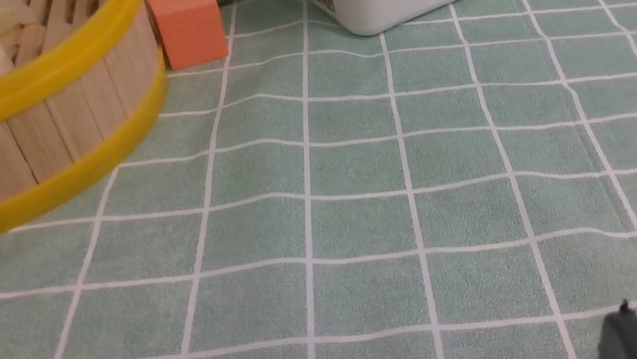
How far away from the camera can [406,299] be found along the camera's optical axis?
0.269m

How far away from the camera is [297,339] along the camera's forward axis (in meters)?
0.262

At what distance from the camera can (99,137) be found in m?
0.342

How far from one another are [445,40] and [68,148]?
0.728 feet

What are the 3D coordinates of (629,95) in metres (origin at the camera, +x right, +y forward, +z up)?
(0.166, 0.354, 0.045)

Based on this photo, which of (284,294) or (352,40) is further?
(352,40)

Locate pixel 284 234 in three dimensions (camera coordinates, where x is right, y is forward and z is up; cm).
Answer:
(-1.5, 30.5, -2.4)

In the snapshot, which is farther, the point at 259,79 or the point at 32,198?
the point at 259,79

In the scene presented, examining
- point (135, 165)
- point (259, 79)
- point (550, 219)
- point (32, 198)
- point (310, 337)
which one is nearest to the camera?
point (310, 337)

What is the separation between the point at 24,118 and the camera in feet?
1.009

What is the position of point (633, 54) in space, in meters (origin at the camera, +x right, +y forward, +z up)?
(0.181, 0.383, 0.072)

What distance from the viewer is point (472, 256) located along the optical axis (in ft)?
0.924

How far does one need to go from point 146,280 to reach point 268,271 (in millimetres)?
51

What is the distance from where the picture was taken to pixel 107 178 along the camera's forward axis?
0.349m

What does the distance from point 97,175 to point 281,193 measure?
0.307 feet

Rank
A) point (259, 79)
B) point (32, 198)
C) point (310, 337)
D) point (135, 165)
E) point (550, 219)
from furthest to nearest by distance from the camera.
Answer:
point (259, 79) → point (135, 165) → point (32, 198) → point (550, 219) → point (310, 337)

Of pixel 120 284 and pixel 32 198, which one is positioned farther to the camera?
pixel 32 198

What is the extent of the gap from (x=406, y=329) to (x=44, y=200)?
0.182 meters

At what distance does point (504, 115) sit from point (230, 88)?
0.155 m

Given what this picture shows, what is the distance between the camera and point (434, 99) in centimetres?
36.9

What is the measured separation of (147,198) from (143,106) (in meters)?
0.060

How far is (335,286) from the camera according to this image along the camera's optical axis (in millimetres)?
279

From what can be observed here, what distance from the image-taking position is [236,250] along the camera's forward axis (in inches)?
11.84
